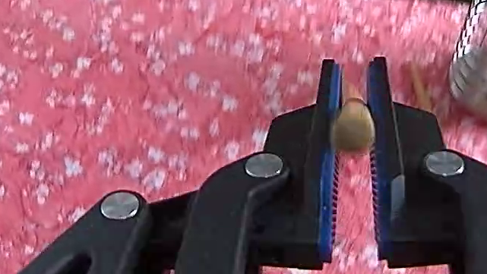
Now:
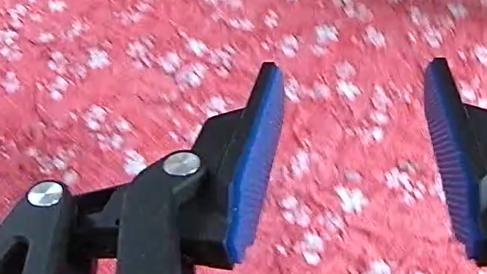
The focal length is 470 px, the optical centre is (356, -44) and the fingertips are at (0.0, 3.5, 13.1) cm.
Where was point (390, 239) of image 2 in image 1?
out of view
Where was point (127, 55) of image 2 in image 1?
[97, 163]
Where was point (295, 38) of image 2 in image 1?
[236, 143]
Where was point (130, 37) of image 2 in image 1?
[97, 147]
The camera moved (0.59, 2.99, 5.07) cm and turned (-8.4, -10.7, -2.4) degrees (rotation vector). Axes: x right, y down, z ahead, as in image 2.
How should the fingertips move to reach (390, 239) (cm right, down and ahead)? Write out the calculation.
Match in image 1: out of view, so can't triangulate
Depth ≈ 16.1 cm
Right of the camera ≈ 1.4 cm
Down from the camera ≈ 11.2 cm
Offset = (right, down, depth) - fingertips = (1.4, 11.2, 16.1) - (0.0, 3.5, 13.1) = (1.4, 7.7, 3.0) cm
Between the fingers? no
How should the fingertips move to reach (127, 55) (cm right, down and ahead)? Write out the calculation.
Match in image 1: (97, 163)
Lens distortion: too large to triangulate
Depth ≈ 21.6 cm
Right of the camera ≈ -11.7 cm
Down from the camera ≈ 5.1 cm
Offset = (right, down, depth) - fingertips = (-11.7, 5.1, 21.6) - (0.0, 3.5, 13.1) = (-11.7, 1.6, 8.5) cm
Between the fingers? no
